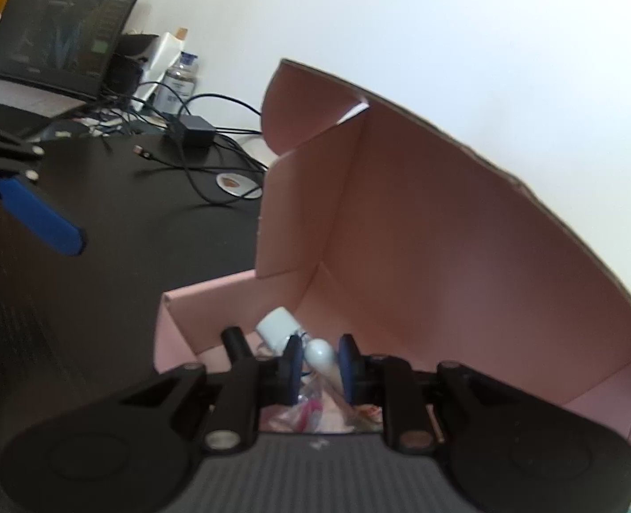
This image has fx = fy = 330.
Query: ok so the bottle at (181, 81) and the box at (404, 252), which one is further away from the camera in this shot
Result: the bottle
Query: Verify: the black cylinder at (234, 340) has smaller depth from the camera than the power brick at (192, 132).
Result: yes
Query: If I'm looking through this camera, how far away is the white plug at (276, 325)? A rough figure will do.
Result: about 20 cm
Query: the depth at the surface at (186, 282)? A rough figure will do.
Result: about 23 cm
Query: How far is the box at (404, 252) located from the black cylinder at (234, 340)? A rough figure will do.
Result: about 11 cm
